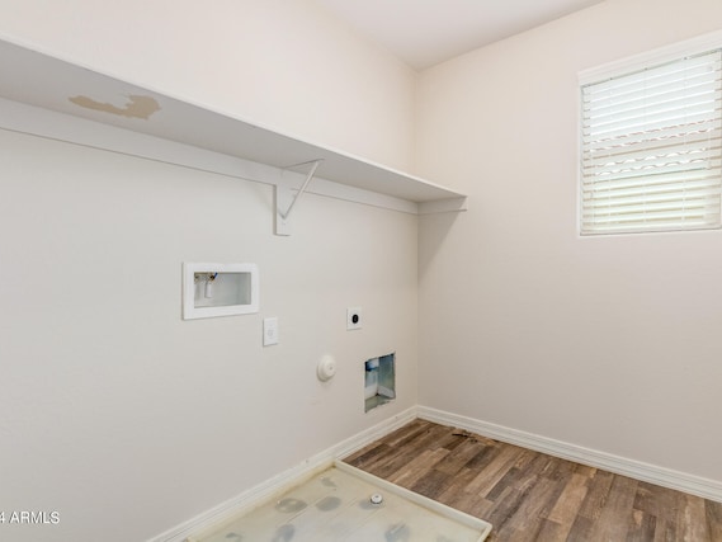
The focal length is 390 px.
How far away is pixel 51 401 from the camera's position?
4.29 feet

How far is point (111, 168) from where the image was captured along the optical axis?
144cm

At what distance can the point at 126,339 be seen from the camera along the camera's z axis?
1.47 meters

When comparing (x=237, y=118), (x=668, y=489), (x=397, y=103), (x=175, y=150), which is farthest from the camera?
(x=397, y=103)

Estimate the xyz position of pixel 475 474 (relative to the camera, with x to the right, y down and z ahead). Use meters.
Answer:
(0.62, 1.10, 2.08)

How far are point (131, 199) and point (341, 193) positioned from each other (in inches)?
43.7

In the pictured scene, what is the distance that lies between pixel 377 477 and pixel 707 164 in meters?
2.28

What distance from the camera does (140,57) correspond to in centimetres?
152

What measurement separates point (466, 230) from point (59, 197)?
85.6 inches

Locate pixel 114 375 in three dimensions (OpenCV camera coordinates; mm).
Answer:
(-888, 377, 1442)

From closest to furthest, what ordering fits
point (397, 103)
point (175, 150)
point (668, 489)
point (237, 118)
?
point (237, 118) → point (175, 150) → point (668, 489) → point (397, 103)

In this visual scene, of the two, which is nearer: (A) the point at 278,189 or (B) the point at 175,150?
(B) the point at 175,150

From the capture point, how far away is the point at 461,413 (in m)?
2.69

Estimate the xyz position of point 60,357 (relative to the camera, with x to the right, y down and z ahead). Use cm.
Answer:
(-99, 29, 132)

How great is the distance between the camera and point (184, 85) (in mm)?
1657

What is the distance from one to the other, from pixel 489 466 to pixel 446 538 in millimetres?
682

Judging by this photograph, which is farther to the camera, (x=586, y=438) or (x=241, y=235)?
(x=586, y=438)

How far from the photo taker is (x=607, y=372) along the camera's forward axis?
2.10 meters

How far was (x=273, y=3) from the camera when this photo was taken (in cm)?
199

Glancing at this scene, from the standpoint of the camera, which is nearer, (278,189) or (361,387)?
(278,189)

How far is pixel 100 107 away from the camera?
125cm

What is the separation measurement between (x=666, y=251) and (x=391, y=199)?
1585 mm

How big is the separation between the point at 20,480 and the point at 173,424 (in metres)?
0.46
